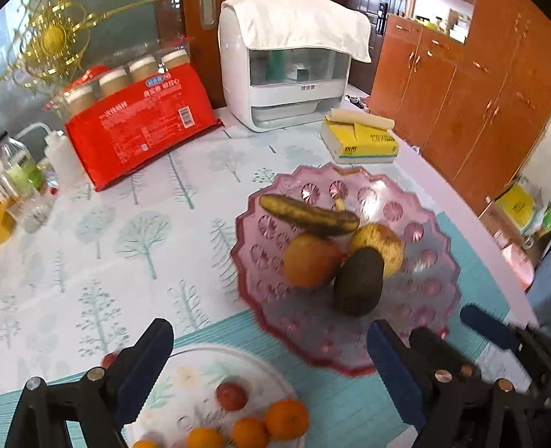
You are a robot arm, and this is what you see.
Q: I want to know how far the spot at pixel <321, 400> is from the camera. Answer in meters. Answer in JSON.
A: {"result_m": 0.219}
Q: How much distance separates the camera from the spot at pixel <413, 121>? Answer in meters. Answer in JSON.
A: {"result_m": 1.669}
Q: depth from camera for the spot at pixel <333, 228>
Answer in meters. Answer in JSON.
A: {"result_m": 0.266}
